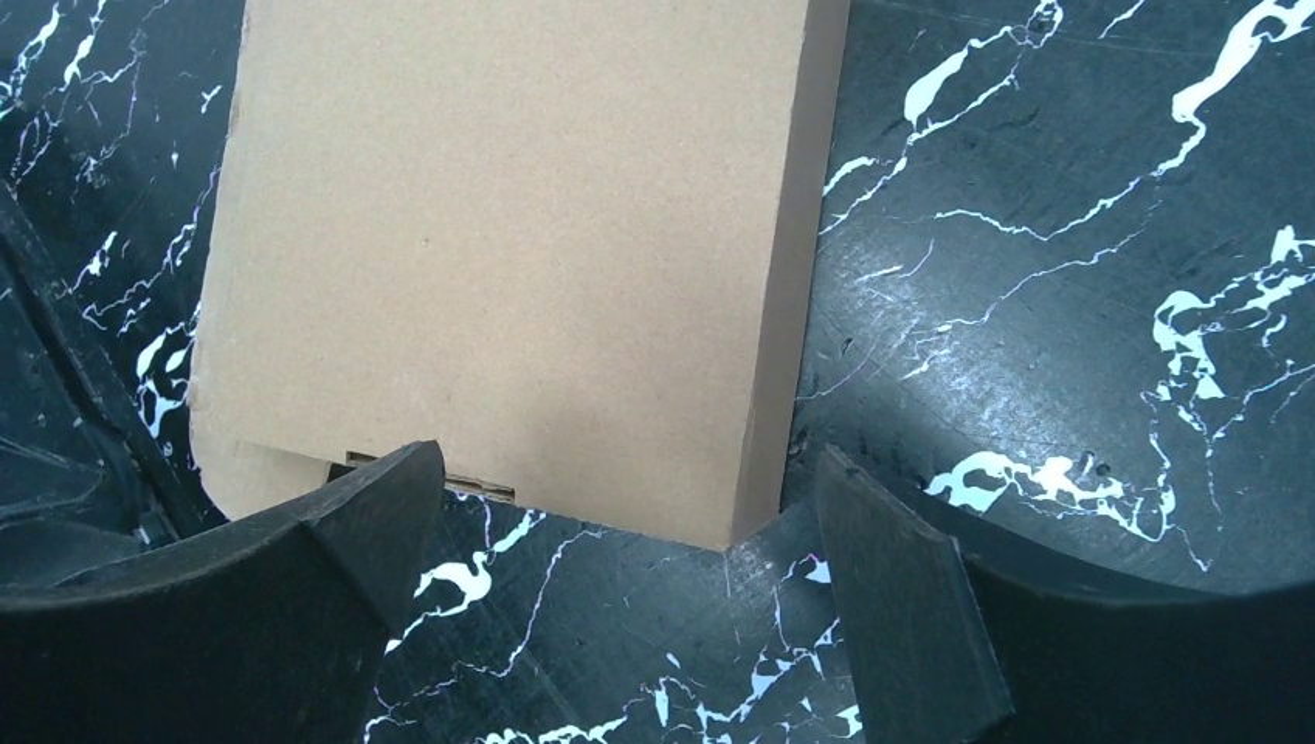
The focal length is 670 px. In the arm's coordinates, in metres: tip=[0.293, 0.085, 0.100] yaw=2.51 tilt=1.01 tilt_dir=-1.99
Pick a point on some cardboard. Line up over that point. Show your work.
Cardboard: pixel (509, 270)
Where the gripper would land: (656, 456)
Error right in the picture ~ -0.043 m
Error up in the picture ~ 0.052 m
Picture right, in the arm's axes = (cos(yaw), sin(yaw)) = (cos(2.51), sin(2.51)) = (-0.807, 0.590)
Picture up, in the arm's axes = (-sin(yaw), cos(yaw)) = (-0.590, -0.807)
Move = error right * picture right + error up * picture up = -0.043 * (-0.807, 0.590) + 0.052 * (-0.590, -0.807) = (0.004, -0.067) m
New position = tip + move = (0.293, 0.085) + (0.004, -0.067) = (0.297, 0.018) m
Length of the move = sqrt(0.004**2 + (-0.067)**2) = 0.067 m
Lined up before moving (within 0.02 m)? 0.067 >= 0.02, so no
